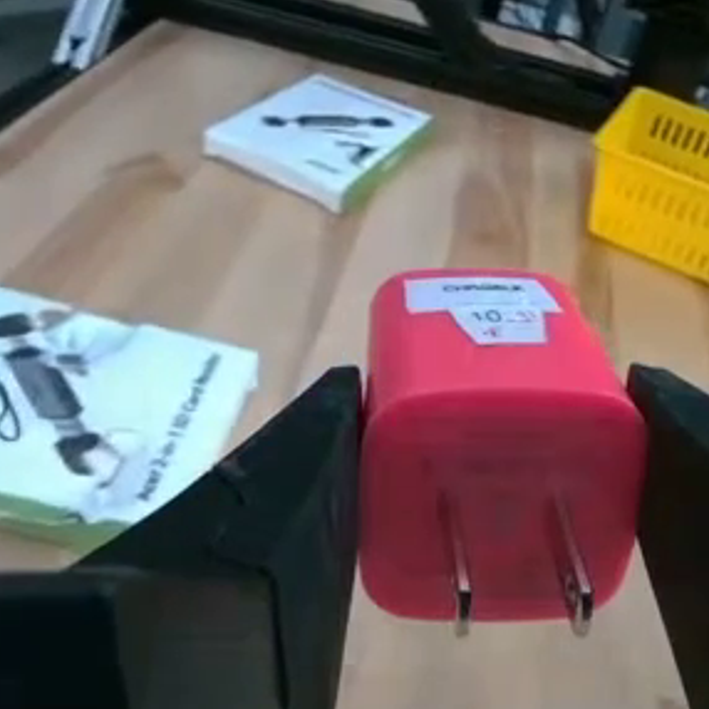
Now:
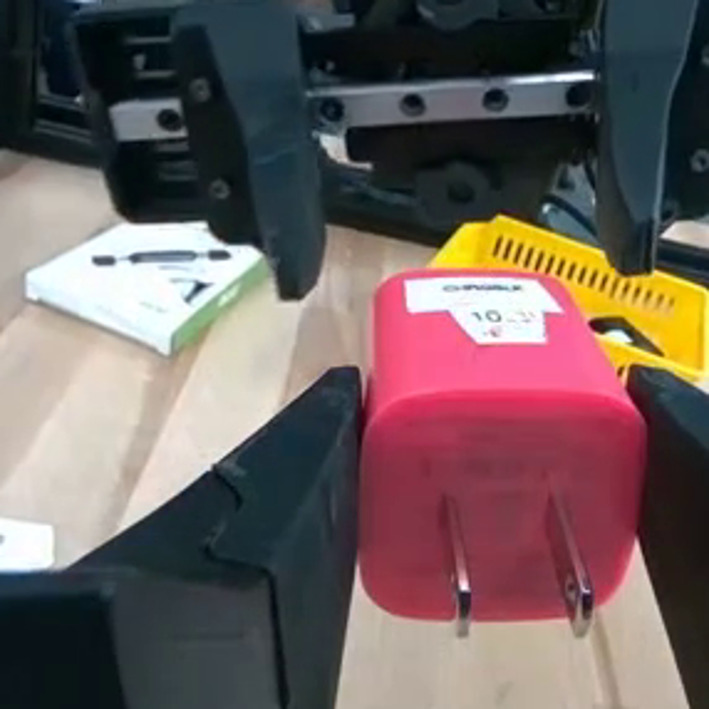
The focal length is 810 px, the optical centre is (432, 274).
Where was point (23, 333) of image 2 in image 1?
[205, 185]
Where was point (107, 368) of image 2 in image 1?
[284, 221]
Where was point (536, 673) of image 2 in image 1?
out of view
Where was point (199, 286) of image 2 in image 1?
[364, 150]
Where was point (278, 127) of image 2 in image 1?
moved
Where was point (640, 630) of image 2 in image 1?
out of view
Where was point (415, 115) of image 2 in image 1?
moved
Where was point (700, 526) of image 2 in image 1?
on the gripper
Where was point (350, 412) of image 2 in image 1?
on the gripper
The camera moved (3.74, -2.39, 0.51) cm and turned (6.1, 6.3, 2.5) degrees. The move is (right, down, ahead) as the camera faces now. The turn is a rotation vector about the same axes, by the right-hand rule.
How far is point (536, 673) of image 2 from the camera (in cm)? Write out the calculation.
In image 1: out of view, so can't triangulate
Depth ~ 28.5 cm
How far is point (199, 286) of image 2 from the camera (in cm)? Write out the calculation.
In image 1: (364, 150)
Lens distortion: small
With the camera's turn undone = (364, 150) rotated by (-6.1, -6.3, -2.5) degrees = (271, 241)
Shift in x = 271 - 199 = 72 px
Pixels from centre = 271 - 432 = -161 px
Depth = (focal length * move right - pixels from centre * move ahead) / shift = (810 * 3.74 - (-161) * 0.51) / 72 = (3029.4 - (-82.11)) / 72 = 3111.51 / 72 = 43.2 cm
